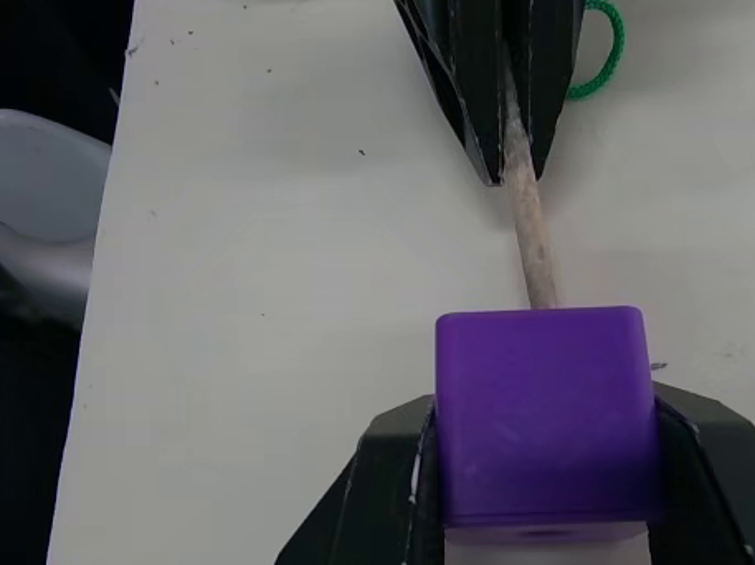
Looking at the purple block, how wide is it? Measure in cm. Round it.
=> 3
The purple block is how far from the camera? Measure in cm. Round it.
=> 8
